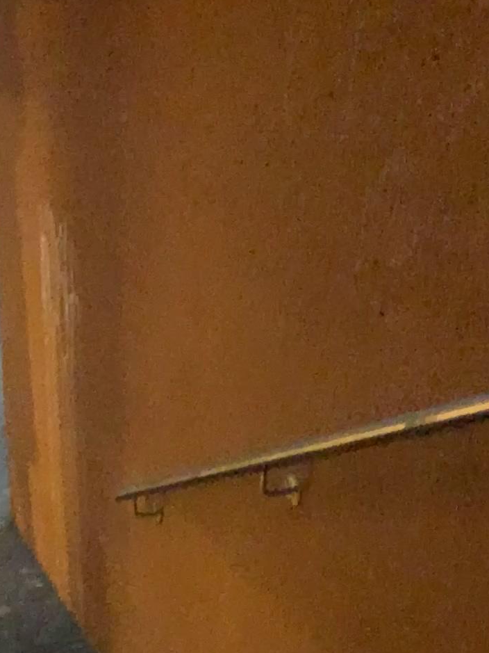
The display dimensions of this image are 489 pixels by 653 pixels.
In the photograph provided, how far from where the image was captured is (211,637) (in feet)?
9.55

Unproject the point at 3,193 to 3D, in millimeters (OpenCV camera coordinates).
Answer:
(-998, -546, 4570)

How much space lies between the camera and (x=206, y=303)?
2766 mm

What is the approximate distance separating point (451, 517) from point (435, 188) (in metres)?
0.54

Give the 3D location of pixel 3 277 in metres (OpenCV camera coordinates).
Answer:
(-1.02, -0.21, 4.66)

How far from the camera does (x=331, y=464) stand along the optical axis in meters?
2.27

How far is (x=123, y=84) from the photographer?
125 inches

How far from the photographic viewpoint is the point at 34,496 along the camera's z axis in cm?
476

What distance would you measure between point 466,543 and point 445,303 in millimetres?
394

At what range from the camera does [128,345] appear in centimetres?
334

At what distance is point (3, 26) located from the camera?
443 centimetres

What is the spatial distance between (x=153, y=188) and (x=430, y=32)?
1323 mm

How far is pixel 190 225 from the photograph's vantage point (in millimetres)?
2806

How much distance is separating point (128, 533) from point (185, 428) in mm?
682

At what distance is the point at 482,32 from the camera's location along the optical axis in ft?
5.57

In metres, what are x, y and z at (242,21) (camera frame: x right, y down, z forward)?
(-0.01, -0.65, 2.44)
